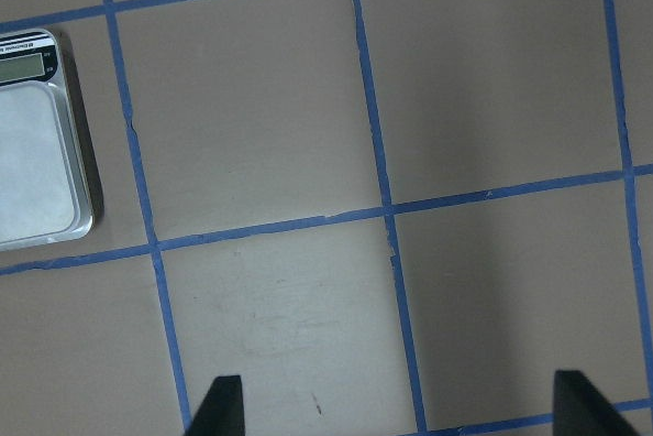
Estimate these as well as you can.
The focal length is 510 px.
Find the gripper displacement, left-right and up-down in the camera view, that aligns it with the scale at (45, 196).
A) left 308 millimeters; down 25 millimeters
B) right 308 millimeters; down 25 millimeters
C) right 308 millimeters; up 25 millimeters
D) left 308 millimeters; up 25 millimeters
D
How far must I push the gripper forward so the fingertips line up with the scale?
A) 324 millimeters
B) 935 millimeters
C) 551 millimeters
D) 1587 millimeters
A
